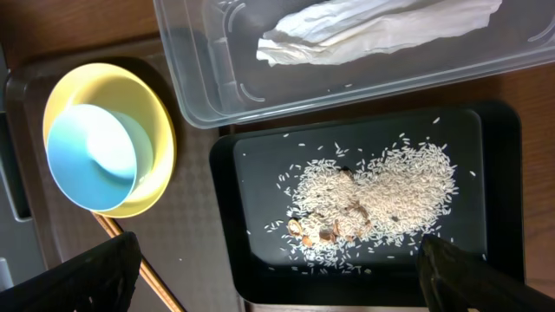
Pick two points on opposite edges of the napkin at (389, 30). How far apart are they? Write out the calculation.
Real size ≈ 18.3 cm
Endpoints: (264, 34), (477, 28)
Apparent size = sqrt((477 - 264)^2 + (34 - 28)^2) = 213 px
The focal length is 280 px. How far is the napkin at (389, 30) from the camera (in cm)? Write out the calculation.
Distance = focal length * real size / apparent size = 280 * 18.3 / 213 = 24.1 cm
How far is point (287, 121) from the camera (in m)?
0.300
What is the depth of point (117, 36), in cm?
32.8
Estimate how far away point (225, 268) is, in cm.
34.9
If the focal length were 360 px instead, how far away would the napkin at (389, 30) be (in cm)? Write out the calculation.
Distance = focal length * real size / apparent size = 360 * 18.3 / 213 = 30.9 cm
